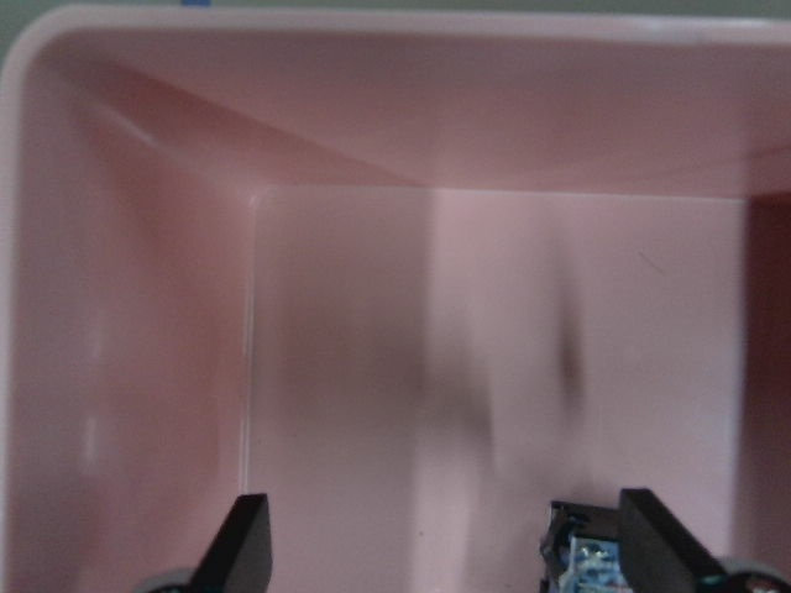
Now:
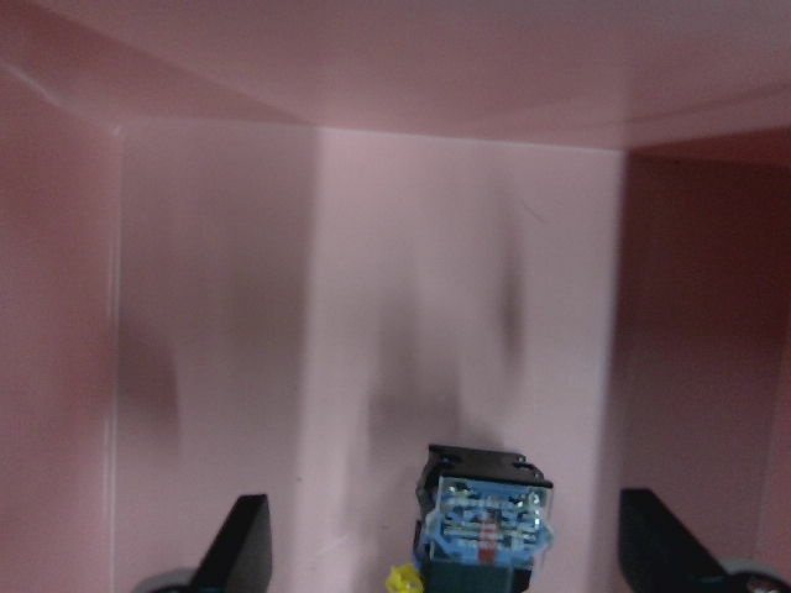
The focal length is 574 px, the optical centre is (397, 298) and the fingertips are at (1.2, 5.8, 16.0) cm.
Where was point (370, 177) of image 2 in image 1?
[483, 234]
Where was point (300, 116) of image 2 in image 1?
[416, 180]
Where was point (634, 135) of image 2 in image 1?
[754, 182]
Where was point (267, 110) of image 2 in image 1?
[386, 176]
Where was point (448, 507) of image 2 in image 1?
[582, 569]
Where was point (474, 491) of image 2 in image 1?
[608, 553]
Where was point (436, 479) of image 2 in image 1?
[566, 539]
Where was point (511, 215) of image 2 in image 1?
[629, 268]
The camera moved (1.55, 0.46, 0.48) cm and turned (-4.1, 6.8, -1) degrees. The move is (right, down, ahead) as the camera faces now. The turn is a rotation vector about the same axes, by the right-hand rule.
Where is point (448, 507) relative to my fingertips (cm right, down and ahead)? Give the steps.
Same point in image 1: (582, 569)
Lens distortion: small
Without the rotation = (582, 569) rotated by (4.1, -6.8, 1) degrees = (501, 516)
Shift in x = 501 - 448 = 53 px
Pixels from centre = 501 - 397 = 104 px
Depth = (focal length * move right - pixels from centre * move ahead) / shift = (574 * 1.55 - 104 * 0.48) / 53 = (889.7 - 49.92) / 53 = 839.78 / 53 = 15.8 cm
Right of the camera = (x - centre x) * depth / focal length = (448 - 397) * 15.8 / 574 = 1.4 cm
Down from the camera = (y - centre y) * depth / focal length = (507 - 298) * 15.8 / 574 = 5.8 cm
Offset = (right, down, depth) - fingertips = (1.4, 5.8, 15.8) - (1.2, 5.8, 16.0) = (0.2, 0.0, -0.2) cm
Would the fingertips close on that exact spot? yes
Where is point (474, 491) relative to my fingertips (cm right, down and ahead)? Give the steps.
Same point in image 1: (608, 553)
Lens distortion: small
Without the rotation = (608, 553) rotated by (4.1, -6.8, 1) degrees = (525, 500)
Shift in x = 525 - 474 = 51 px
Pixels from centre = 525 - 397 = 128 px
Depth = (focal length * move right - pixels from centre * move ahead) / shift = (574 * 1.55 - 128 * 0.48) / 51 = (889.7 - 61.44) / 51 = 828.26 / 51 = 16.2 cm
Right of the camera = (x - centre x) * depth / focal length = (474 - 397) * 16.2 / 574 = 2.2 cm
Down from the camera = (y - centre y) * depth / focal length = (491 - 298) * 16.2 / 574 = 5.4 cm
Offset = (right, down, depth) - fingertips = (2.2, 5.4, 16.2) - (1.2, 5.8, 16.0) = (1.0, -0.4, 0.2) cm
Would the fingertips close on that exact spot? yes
